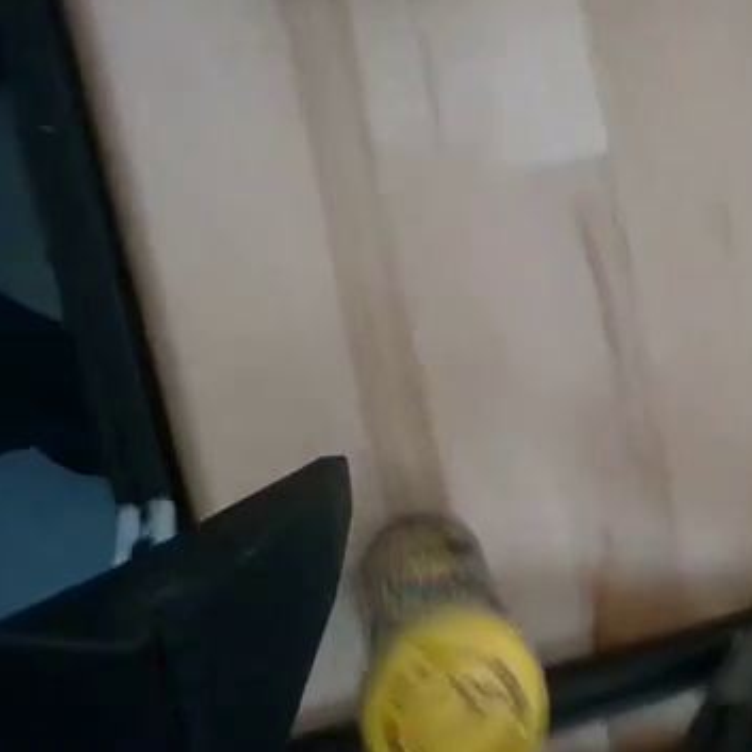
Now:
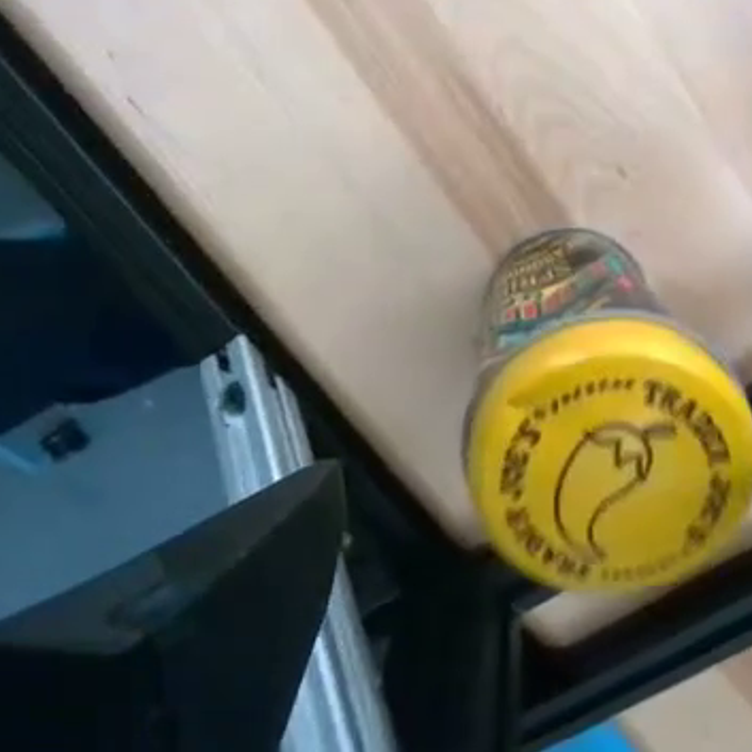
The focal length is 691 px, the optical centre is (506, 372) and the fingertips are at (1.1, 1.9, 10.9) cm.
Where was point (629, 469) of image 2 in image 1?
[474, 716]
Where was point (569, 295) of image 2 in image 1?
[451, 579]
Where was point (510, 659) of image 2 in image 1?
out of view
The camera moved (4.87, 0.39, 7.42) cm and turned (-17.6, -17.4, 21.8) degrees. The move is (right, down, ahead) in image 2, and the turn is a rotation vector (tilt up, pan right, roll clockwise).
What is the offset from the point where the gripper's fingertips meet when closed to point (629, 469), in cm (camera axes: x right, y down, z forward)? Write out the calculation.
In image 1: (474, 716)
Lens distortion: small
Without the rotation = (474, 716) rotated by (17.6, 17.4, -21.8) degrees = (765, 444)
Shift in x = 765 − 629 = 136 px
Pixels from centre = 765 − 506 = 259 px
Depth = (focal length × move right − pixels from centre × move ahead) / shift = (691 × 4.87 − 259 × 7.42) / 136 = (3365.17 − 1921.78) / 136 = 1443.39 / 136 = 10.6 cm
Right of the camera = (x − centre x) × depth / focal length = (629 − 506) × 10.6 / 691 = 1.9 cm
Down from the camera = (y − centre y) × depth / focal length = (469 − 372) × 10.6 / 691 = 1.5 cm
Offset = (right, down, depth) − fingertips = (1.9, 1.5, 10.6) − (1.1, 1.9, 10.9) = (0.8, -0.4, -0.3) cm
Would closing now pinch that exact spot? yes
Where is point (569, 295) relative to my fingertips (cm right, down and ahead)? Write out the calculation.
In image 1: (451, 579)
Lens distortion: small
Without the rotation = (451, 579) rotated by (17.6, 17.4, -21.8) degrees = (699, 333)
Shift in x = 699 − 569 = 130 px
Pixels from centre = 699 − 506 = 193 px
Depth = (focal length × move right − pixels from centre × move ahead) / shift = (691 × 4.87 − 193 × 7.42) / 130 = (3365.17 − 1432.06) / 130 = 1933.11 / 130 = 14.9 cm
Right of the camera = (x − centre x) × depth / focal length = (569 − 506) × 14.9 / 691 = 1.4 cm
Down from the camera = (y − centre y) × depth / focal length = (295 − 372) × 14.9 / 691 = -1.7 cm
Offset = (right, down, depth) − fingertips = (1.4, -1.7, 14.9) − (1.1, 1.9, 10.9) = (0.3, -3.6, 4.0) cm
Would closing now pinch that exact spot? no
